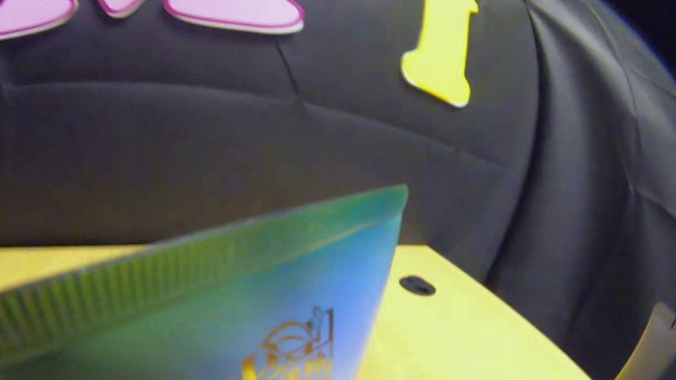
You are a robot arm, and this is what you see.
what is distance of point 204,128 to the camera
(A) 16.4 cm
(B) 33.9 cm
(B) 33.9 cm
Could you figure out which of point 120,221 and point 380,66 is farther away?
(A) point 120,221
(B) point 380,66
(B) point 380,66
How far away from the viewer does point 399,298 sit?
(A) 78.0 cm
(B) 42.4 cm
(B) 42.4 cm
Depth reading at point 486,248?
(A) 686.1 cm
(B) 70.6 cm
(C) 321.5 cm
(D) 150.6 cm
(B) 70.6 cm
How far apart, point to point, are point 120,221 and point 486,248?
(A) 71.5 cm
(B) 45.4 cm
(A) 71.5 cm
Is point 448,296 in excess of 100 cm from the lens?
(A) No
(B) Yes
(A) No
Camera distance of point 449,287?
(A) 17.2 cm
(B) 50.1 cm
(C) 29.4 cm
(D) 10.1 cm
(B) 50.1 cm
